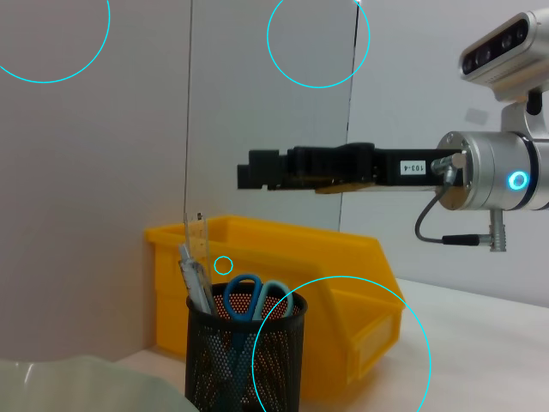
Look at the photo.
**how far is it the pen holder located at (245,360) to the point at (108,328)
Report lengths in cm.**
~19.8 centimetres

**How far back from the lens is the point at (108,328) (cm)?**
~47.5 centimetres

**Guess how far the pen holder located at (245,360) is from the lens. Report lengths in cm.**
~32.7 centimetres

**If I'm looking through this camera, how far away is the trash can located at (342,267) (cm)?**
~53.7 centimetres

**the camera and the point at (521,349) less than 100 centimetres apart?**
yes

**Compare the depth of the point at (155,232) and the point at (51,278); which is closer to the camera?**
the point at (51,278)

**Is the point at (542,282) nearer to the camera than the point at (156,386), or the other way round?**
the point at (156,386)

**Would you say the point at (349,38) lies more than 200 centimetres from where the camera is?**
no

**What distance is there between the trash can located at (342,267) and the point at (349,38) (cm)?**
~44.0 centimetres

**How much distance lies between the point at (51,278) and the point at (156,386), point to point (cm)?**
~14.4 centimetres

